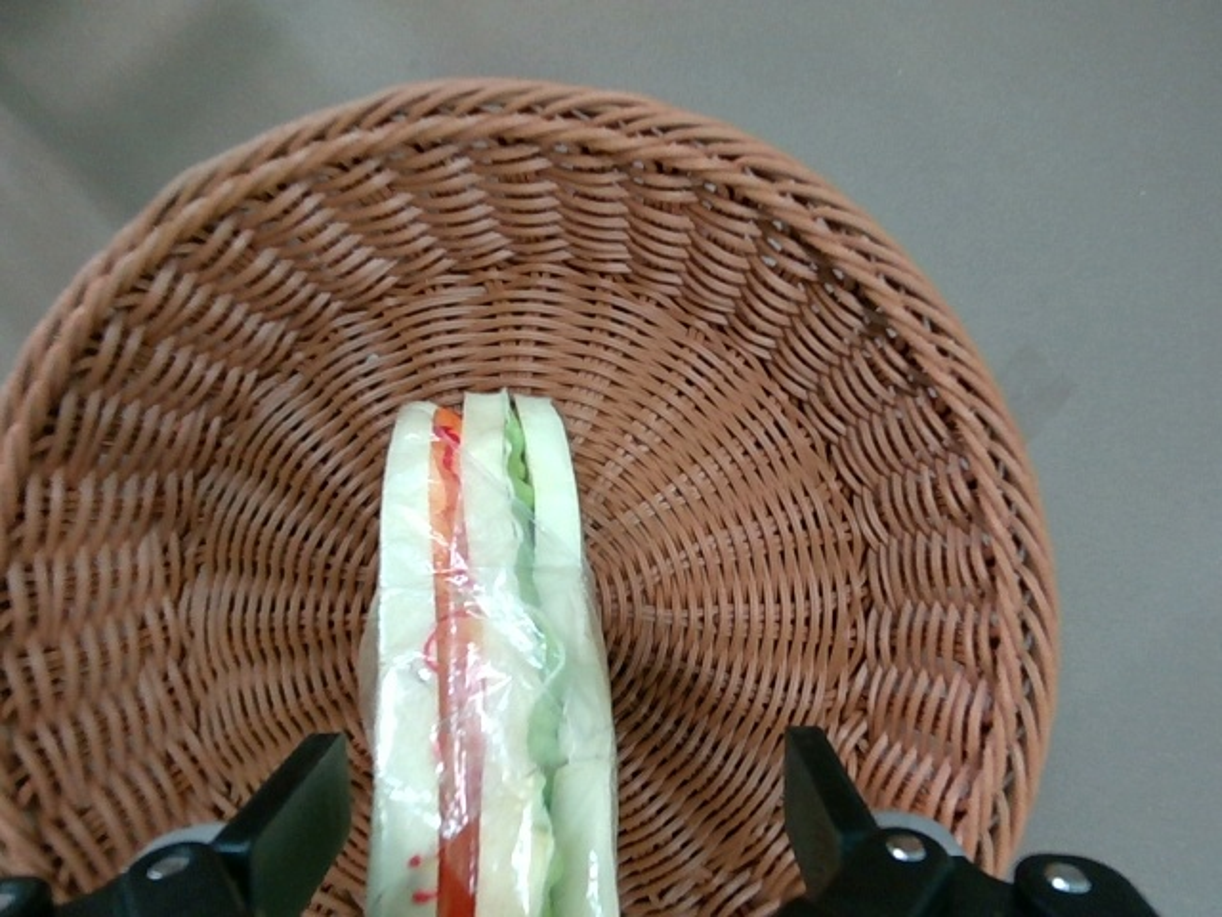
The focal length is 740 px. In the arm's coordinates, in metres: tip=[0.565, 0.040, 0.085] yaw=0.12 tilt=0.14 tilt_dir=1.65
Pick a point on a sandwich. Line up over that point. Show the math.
Sandwich: pixel (495, 669)
Where the gripper would land: (561, 706)
Gap right in the image ≈ -0.014 m
Gap up in the image ≈ 0.010 m
Image right, in the arm's axes = (cos(yaw), sin(yaw)) = (cos(0.12), sin(0.12)) = (0.993, 0.120)
Image up, in the arm's axes = (-sin(yaw), cos(yaw)) = (-0.120, 0.993)
Move = gap right × image right + gap up × image up = -0.014 × (0.993, 0.120) + 0.010 × (-0.120, 0.993) = (-0.015, 0.008) m
New position = tip + move = (0.565, 0.040) + (-0.015, 0.008) = (0.550, 0.048) m
Distance to move = √((-0.015)² + 0.008²) = 0.017 m
Lined up already (within 0.02 m)? 0.017 < 0.02, so yes
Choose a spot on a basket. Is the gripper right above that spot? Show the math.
Basket: pixel (802, 383)
Where the gripper would land: (561, 706)
Gap right in the image ≈ 0.072 m
Gap up in the image ≈ 0.077 m
Image right, in the arm's axes = (cos(yaw), sin(yaw)) = (cos(0.12), sin(0.12)) = (0.993, 0.120)
Image up, in the arm's axes = (-sin(yaw), cos(yaw)) = (-0.120, 0.993)
Move = gap right × image right + gap up × image up = 0.072 × (0.993, 0.120) + 0.077 × (-0.120, 0.993) = (0.062, 0.085) m
New position = tip + move = (0.565, 0.040) + (0.062, 0.085) = (0.627, 0.125) m
Distance to move = √(0.062² + 0.085²) = 0.105 m
Lined up (within 0.02 m)? 0.105 ≥ 0.02, so no
